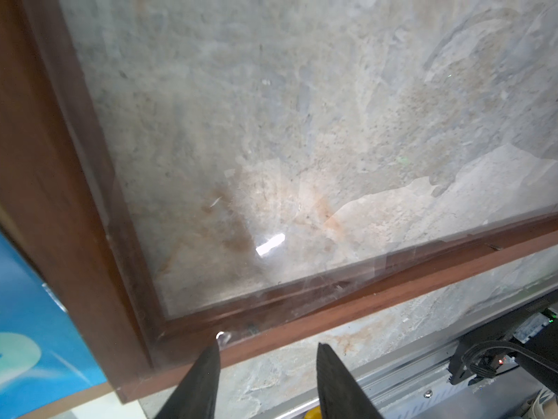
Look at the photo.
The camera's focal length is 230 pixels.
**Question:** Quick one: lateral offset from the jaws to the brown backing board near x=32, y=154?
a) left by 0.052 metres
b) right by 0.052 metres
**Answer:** a)

